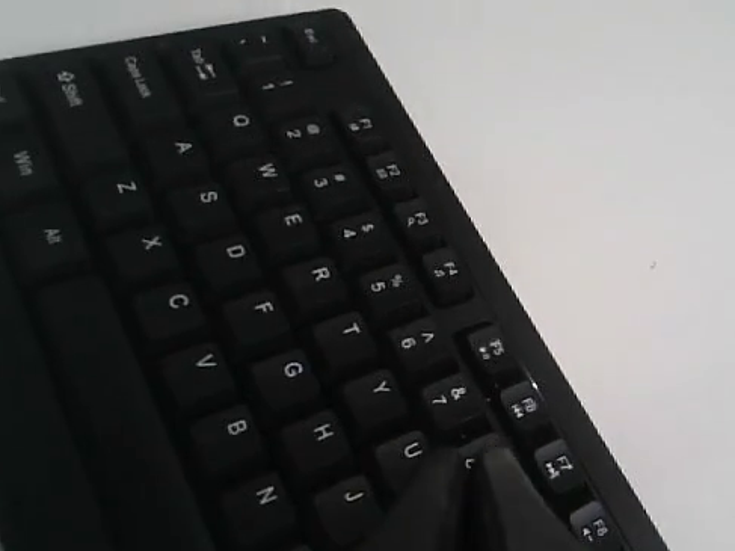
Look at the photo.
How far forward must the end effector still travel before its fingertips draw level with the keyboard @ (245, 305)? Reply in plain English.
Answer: In the gripper's forward direction, the gap from the tips to the keyboard @ (245, 305) measures 8.7 cm.
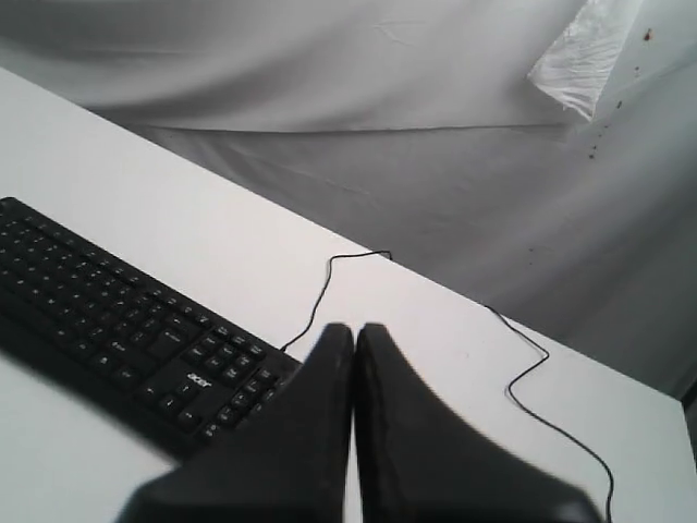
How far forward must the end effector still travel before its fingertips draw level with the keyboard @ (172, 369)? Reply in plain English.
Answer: In the gripper's forward direction, the gap from the tips to the keyboard @ (172, 369) measures 29.7 cm.
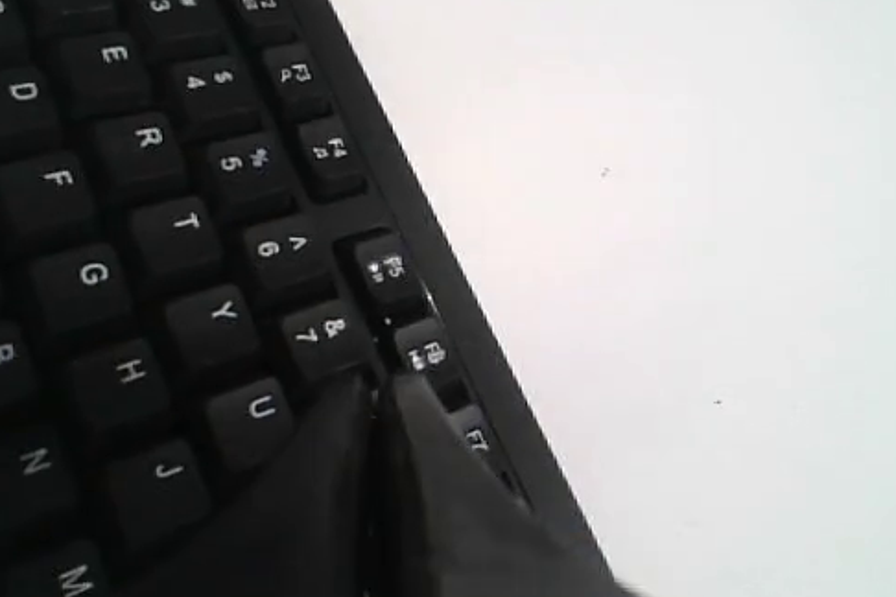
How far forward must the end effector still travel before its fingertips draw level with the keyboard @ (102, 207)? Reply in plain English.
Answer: In the gripper's forward direction, the gap from the tips to the keyboard @ (102, 207) measures 5.9 cm.
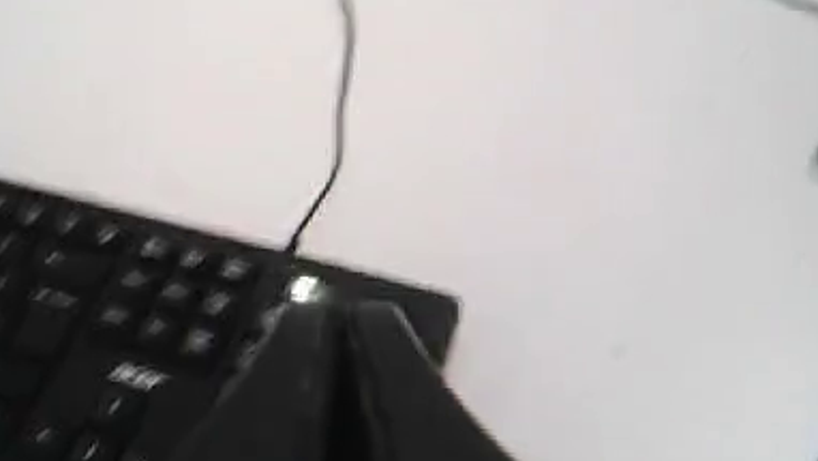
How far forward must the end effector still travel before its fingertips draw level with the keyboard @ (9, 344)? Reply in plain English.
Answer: In the gripper's forward direction, the gap from the tips to the keyboard @ (9, 344) measures 27.3 cm.
